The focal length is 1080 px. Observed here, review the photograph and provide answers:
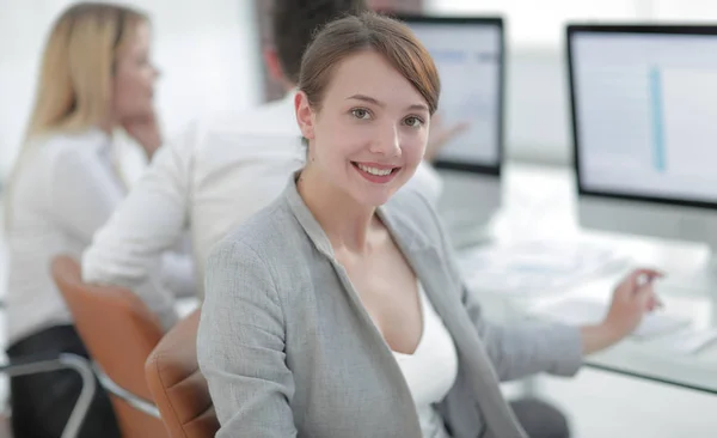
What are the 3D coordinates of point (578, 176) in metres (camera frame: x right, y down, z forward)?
(0.51, -0.10, 2.50)

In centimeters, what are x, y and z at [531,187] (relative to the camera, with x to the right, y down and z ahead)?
(50, -9, 314)

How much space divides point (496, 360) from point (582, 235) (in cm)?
85

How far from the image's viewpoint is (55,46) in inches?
104

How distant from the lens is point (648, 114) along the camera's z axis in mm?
2297

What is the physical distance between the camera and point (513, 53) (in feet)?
17.7

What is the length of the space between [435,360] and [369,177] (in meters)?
0.33

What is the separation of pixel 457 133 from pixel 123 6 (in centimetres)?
91

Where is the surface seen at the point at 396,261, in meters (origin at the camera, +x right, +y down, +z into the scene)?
(0.06, 0.07, 1.70)

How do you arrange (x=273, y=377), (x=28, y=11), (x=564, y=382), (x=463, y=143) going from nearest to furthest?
1. (x=273, y=377)
2. (x=463, y=143)
3. (x=564, y=382)
4. (x=28, y=11)

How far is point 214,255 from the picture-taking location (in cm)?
144

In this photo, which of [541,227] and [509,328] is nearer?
[509,328]

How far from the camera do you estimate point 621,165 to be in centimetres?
240

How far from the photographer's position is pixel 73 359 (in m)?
2.06

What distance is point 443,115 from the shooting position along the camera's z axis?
9.36 ft

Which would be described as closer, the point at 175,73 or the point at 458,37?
the point at 458,37

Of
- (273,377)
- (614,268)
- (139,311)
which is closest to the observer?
(273,377)

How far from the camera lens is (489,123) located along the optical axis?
2.76 m

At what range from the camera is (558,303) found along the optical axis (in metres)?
2.13

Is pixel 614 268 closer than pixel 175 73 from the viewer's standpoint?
Yes

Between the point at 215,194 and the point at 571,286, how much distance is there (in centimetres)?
77

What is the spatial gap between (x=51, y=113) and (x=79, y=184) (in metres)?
0.25

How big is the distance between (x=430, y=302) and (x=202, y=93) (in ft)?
14.6
